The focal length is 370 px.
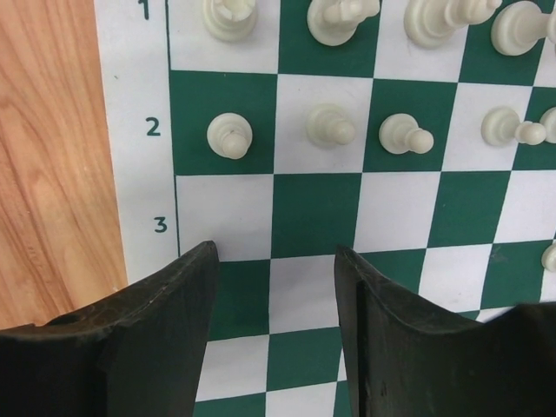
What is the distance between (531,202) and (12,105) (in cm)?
21.7

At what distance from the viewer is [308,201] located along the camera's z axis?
0.500 feet

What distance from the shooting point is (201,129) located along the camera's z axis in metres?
0.13

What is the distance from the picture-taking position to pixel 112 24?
4.65 inches

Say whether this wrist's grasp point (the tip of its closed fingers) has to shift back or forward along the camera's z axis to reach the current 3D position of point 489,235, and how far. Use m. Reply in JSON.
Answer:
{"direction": "forward", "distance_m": 0.028}

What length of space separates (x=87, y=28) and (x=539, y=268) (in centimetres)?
22.9

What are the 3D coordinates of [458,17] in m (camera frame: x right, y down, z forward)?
(0.063, -0.066, 0.127)

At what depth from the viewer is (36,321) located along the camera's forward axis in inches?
5.86

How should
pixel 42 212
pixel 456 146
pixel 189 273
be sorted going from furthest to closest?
pixel 456 146 > pixel 42 212 > pixel 189 273

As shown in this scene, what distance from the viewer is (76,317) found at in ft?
0.26

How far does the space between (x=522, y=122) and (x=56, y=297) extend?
8.07 inches

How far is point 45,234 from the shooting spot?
0.452 feet

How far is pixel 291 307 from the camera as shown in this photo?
16.9 centimetres

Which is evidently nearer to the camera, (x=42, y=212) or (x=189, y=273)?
(x=189, y=273)

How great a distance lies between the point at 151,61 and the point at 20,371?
0.341 ft

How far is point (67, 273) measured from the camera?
0.474 ft

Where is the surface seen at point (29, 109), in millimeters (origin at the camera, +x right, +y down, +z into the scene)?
(-81, -32, 123)

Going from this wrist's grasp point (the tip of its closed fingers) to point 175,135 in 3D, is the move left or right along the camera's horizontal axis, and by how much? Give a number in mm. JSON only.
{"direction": "left", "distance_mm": 35}

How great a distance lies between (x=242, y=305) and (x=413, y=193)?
0.09 m

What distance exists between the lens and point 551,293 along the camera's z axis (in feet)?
0.65

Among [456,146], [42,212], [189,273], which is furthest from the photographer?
[456,146]

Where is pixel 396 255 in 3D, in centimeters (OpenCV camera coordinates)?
(5.5, 2.2, 17.0)

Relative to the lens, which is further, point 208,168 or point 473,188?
point 473,188

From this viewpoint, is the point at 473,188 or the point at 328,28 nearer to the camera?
the point at 328,28

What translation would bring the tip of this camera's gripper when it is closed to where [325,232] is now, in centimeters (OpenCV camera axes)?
(2.2, -0.7, 0.9)

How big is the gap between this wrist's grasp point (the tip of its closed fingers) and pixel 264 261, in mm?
11

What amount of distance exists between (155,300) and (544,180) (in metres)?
0.18
